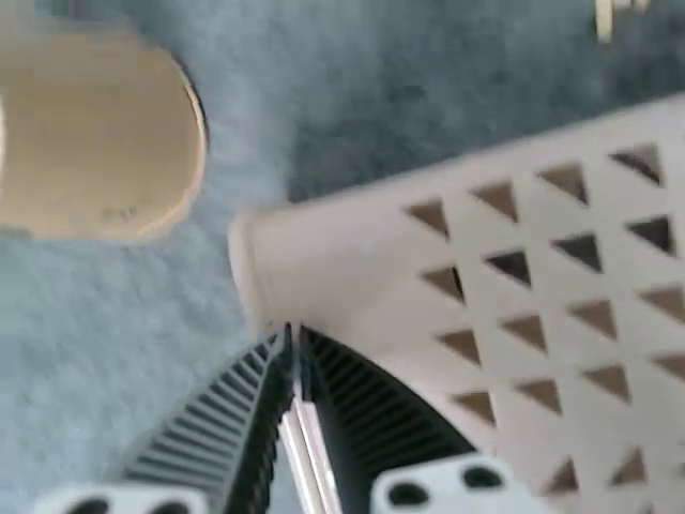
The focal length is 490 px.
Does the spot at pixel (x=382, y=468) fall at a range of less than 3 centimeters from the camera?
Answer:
no
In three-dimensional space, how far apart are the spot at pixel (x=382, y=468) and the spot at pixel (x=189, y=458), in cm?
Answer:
3.2 centimeters
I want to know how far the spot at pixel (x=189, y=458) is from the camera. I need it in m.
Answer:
0.082 meters
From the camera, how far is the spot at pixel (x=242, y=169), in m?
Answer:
0.163 meters
